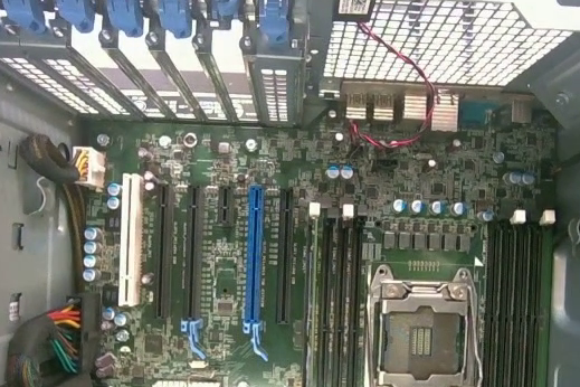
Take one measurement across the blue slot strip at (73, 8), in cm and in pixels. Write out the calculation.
Physical size ≈ 1.4 cm
Edges: (58, 8), (93, 8)
Apparent size = 93 - 58 = 35 px
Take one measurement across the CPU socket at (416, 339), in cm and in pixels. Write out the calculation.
Physical size ≈ 7.7 cm
Edges: (367, 339), (477, 341)
Apparent size = √((477 - 367)² + (341 - 339)²) = 110 px
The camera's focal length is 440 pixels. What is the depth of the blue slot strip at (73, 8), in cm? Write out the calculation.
Depth = focal length × physical size / apparent size = 440 × 1.4 / 35 = 17.6 cm
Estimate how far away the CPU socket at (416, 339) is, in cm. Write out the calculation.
Depth = focal length × physical size / apparent size = 440 × 7.7 / 110 = 30.8 cm
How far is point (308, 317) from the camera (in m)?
0.301
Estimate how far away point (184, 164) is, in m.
0.300
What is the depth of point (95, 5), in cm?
17.9
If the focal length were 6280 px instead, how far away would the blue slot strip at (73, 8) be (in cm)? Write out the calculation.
Depth = focal length × physical size / apparent size = 6280 × 1.4 / 35 = 251.2 cm
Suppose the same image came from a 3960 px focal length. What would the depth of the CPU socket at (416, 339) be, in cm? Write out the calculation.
Depth = focal length × physical size / apparent size = 3960 × 7.7 / 110 = 277.2 cm
